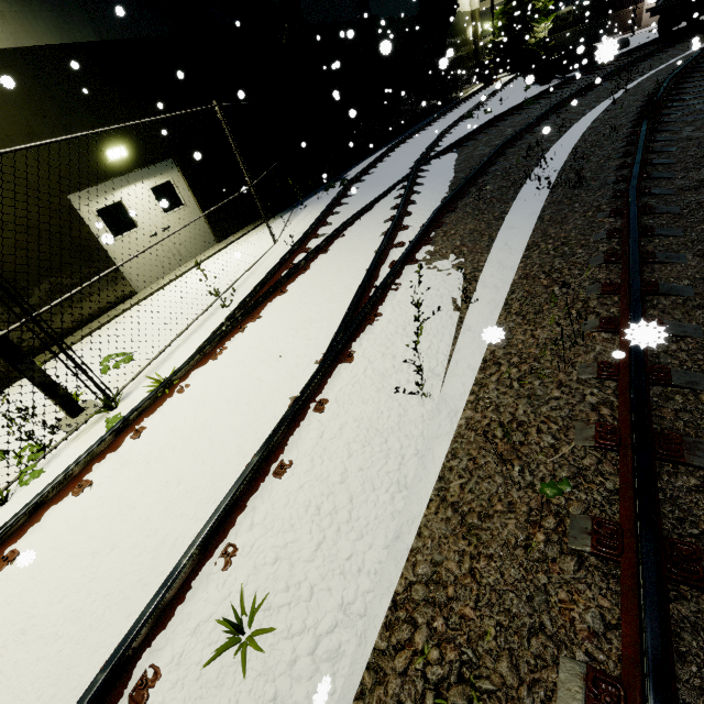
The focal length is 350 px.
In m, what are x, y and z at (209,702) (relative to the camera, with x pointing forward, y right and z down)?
(1.87, -0.76, 1.86)

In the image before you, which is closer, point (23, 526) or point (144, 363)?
point (23, 526)

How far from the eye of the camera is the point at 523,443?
2.58m

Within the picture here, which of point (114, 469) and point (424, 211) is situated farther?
point (424, 211)

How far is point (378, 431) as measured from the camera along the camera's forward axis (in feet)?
10.00

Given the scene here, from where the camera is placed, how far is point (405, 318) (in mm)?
4273

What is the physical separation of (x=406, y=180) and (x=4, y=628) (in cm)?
1021

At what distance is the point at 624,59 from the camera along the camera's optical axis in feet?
53.5

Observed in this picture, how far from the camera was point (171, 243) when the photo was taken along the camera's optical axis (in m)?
9.82

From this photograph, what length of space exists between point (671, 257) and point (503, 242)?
2.16 metres

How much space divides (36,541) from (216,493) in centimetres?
173

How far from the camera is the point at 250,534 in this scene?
2.55 metres

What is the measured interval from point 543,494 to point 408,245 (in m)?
4.19

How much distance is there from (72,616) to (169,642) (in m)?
0.93

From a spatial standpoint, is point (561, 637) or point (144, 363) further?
point (144, 363)

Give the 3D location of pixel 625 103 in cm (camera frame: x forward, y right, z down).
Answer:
(979, 760, -690)

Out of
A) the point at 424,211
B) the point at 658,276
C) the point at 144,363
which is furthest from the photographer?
the point at 424,211

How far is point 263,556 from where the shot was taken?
239 cm

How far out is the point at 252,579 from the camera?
90.5 inches

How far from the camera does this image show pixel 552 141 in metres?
9.14

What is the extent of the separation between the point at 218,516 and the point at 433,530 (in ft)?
5.01

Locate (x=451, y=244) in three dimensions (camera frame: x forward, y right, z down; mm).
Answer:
(5668, 1603, -1727)

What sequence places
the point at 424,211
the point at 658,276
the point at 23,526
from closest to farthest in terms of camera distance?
1. the point at 23,526
2. the point at 658,276
3. the point at 424,211
